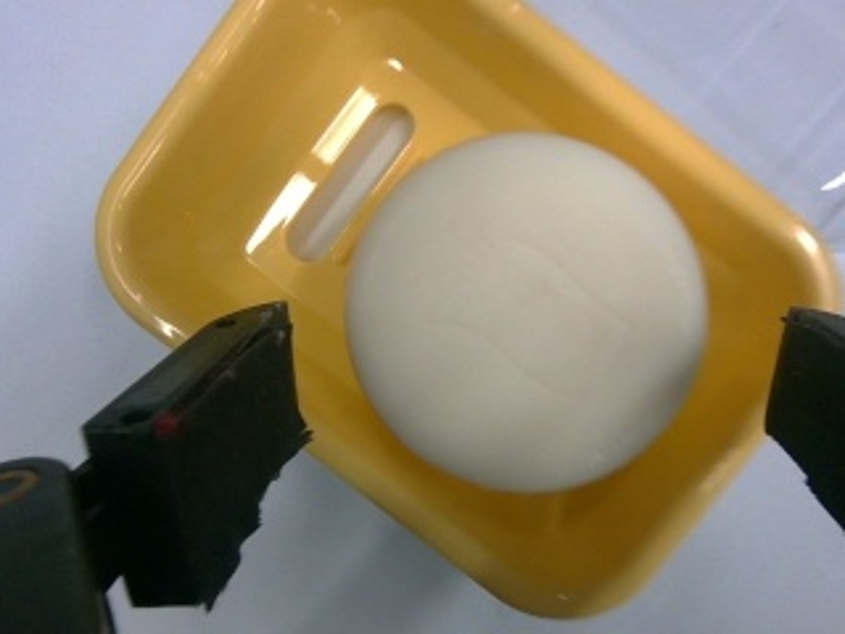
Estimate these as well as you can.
The photo places the soap bar at (524, 310) at a depth of 10.3 cm.
The photo places the yellow soap dish at (421, 75) at a depth of 13.9 cm.
The width of the soap bar at (524, 310) is 6.7 cm.
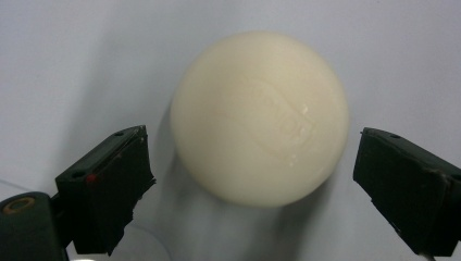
The photo places the soap bar at (260, 116) at a depth of 8.0 cm.
